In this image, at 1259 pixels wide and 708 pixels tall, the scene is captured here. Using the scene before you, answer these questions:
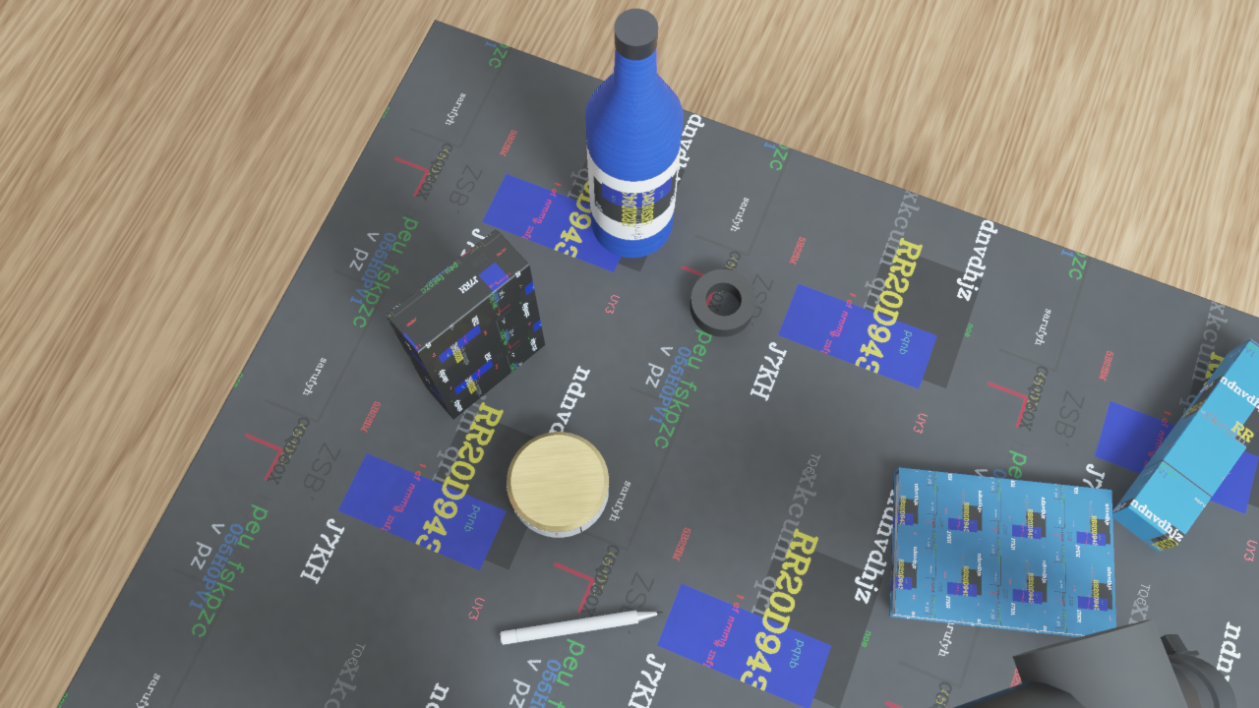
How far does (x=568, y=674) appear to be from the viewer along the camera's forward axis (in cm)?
90.8

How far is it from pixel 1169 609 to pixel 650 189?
55.4cm

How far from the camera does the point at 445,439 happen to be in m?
0.970

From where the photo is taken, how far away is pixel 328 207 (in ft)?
6.163

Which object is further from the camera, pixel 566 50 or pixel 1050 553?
pixel 566 50

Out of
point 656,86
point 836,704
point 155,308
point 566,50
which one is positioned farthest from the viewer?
point 566,50

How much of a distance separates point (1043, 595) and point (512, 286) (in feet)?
1.636

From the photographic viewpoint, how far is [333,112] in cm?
193.7

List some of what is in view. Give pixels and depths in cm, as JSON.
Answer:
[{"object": "box", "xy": [471, 324], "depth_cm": 83.4}]

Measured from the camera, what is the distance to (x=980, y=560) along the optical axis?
92.2 centimetres

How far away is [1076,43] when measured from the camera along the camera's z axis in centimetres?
199.3

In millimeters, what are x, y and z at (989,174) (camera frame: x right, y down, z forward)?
(615, -307, 1908)

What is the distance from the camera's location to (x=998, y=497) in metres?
0.939

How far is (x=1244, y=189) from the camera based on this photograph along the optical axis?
74.91 inches

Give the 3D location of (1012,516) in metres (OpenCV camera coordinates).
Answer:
(0.321, 0.136, 0.934)

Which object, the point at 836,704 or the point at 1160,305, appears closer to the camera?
the point at 836,704

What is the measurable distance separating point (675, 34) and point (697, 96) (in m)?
0.132

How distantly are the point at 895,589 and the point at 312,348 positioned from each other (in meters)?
0.545
